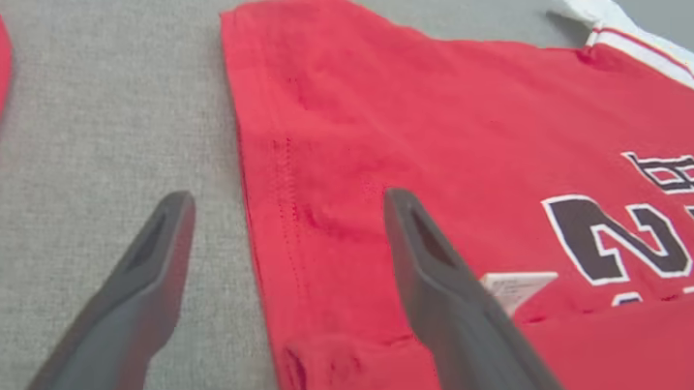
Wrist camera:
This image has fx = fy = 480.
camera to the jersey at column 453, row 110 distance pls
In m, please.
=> 0.241
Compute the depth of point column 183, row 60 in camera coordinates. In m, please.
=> 0.203
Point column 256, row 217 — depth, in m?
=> 0.173
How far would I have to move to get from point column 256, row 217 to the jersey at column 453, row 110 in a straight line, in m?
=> 0.120
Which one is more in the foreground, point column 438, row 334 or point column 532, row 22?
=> point column 438, row 334
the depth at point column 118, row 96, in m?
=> 0.181
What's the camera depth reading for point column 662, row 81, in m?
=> 0.330
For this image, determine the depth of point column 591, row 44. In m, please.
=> 0.321
